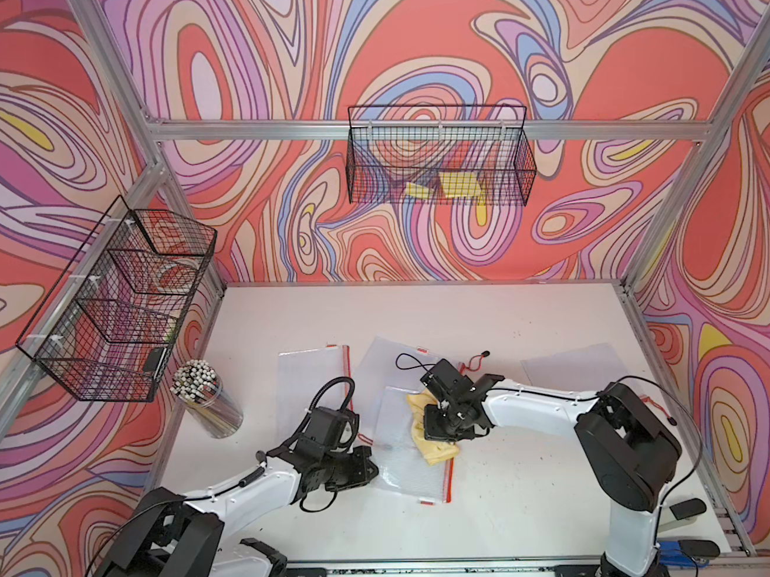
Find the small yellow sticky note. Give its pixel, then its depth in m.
(415, 190), 0.839 m
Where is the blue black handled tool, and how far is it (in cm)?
(679, 559), 77.2 cm
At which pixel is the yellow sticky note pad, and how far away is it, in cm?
(455, 183), 91.5 cm
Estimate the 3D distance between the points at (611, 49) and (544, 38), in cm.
13.0
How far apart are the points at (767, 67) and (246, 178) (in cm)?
107.9
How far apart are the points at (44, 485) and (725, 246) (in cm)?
131.2
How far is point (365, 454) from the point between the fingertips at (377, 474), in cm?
10.4
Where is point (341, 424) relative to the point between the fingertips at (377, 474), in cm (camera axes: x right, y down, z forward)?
-5.4, -13.4, -13.5
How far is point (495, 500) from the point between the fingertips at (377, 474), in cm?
24.0
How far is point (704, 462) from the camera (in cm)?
94.5
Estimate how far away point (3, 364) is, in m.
0.603
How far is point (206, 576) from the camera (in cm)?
44.8
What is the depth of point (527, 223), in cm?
112.6
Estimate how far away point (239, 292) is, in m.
1.243
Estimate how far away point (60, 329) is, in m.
0.655
